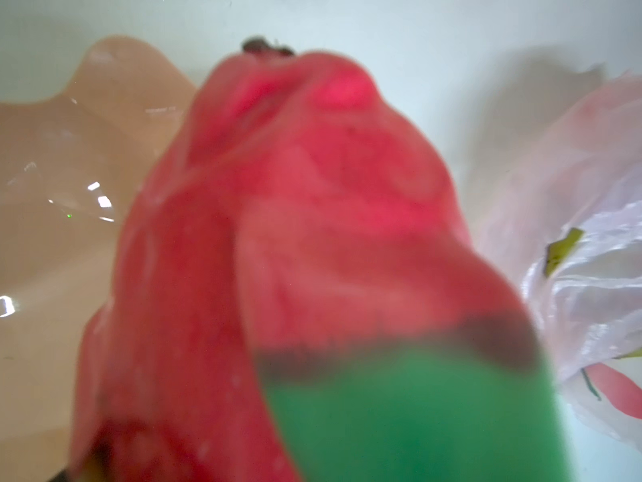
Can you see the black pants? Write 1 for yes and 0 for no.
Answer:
0
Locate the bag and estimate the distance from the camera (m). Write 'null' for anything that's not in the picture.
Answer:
(602, 217), 0.21 m
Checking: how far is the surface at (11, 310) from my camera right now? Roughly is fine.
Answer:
Around 0.14 m
